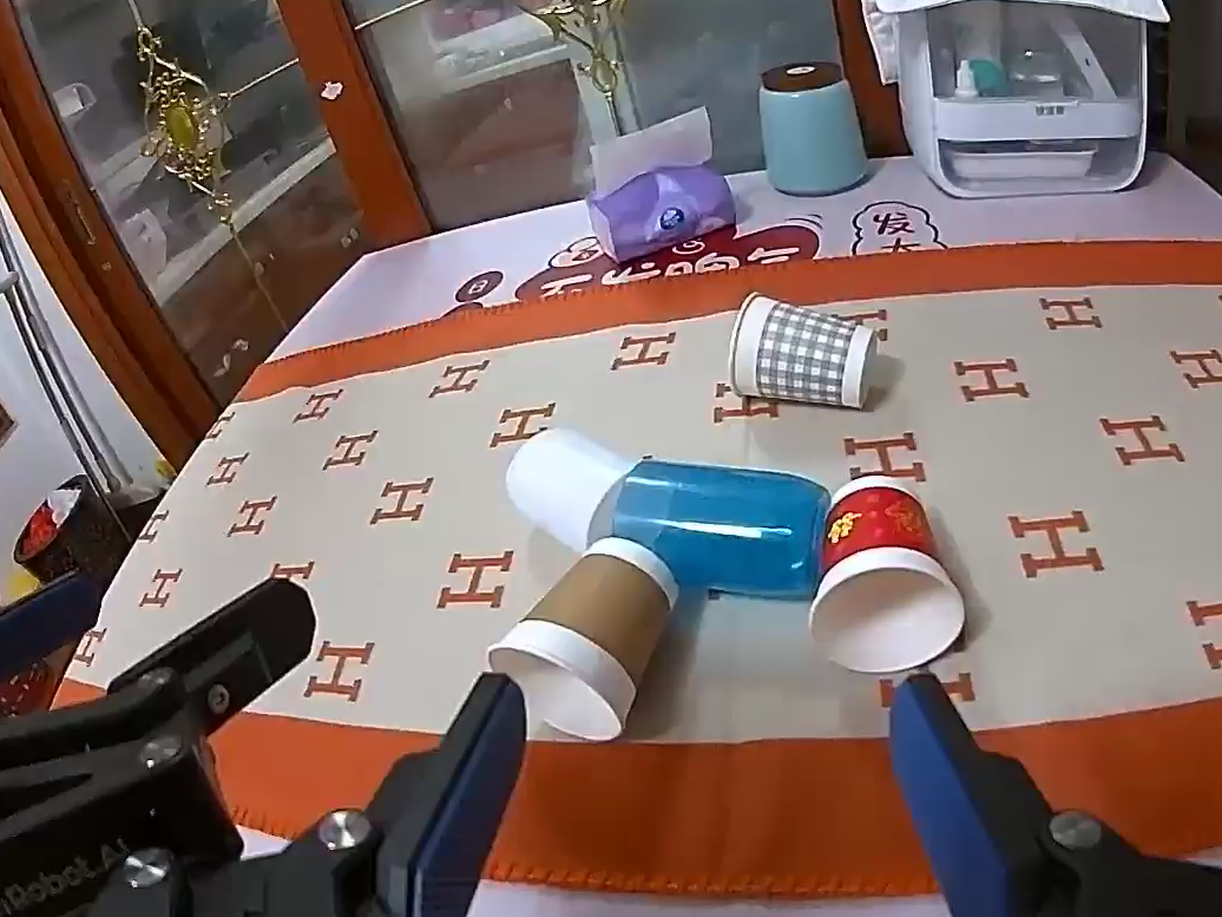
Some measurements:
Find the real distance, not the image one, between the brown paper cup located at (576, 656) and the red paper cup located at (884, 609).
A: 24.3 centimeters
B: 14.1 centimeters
B
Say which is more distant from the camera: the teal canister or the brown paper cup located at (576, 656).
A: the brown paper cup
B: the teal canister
B
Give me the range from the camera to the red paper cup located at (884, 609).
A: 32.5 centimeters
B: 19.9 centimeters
A
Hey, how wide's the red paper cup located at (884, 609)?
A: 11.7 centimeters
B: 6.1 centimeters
B
